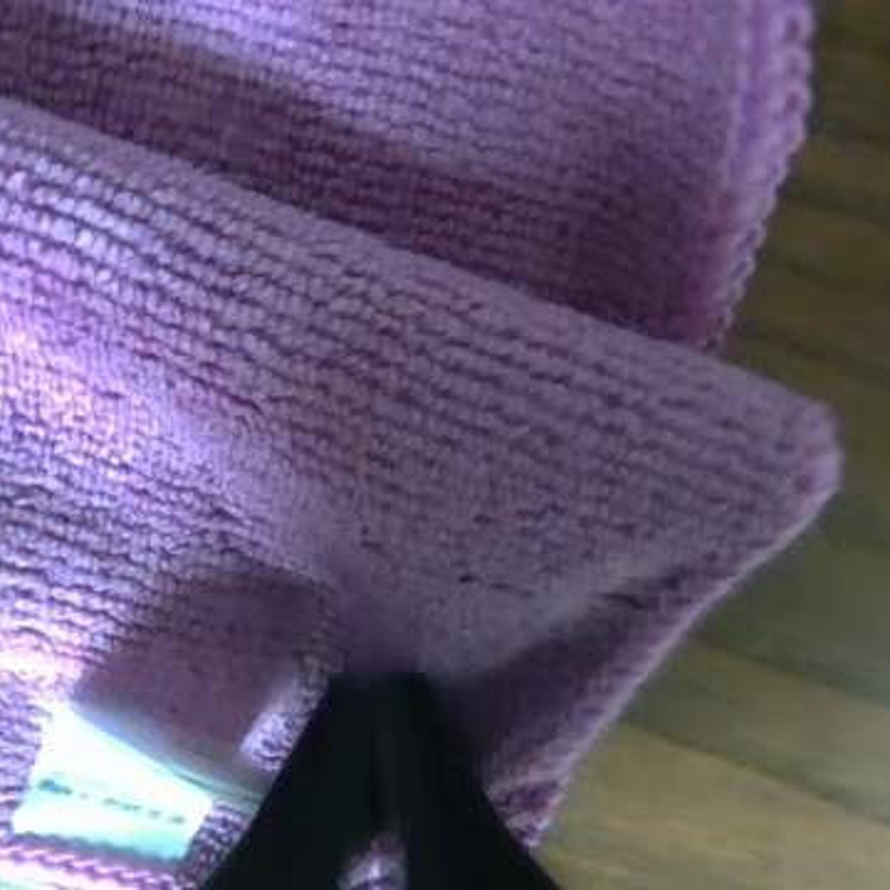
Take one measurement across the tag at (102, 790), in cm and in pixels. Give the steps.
Real size ≈ 2.1 cm
Edges: (33, 766), (198, 825)
Size in the image = √((198 − 33)² + (825 − 766)²) = 175 px
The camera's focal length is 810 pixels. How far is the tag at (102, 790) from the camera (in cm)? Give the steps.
Distance = focal length × real size ÷ size in the image = 810 × 2.1 ÷ 175 = 9.7 cm
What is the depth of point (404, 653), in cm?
8.4
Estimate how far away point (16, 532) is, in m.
0.086
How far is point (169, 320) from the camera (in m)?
0.076
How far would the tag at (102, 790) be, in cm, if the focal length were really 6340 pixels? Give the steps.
Distance = focal length × real size ÷ size in the image = 6340 × 2.1 ÷ 175 = 76.1 cm
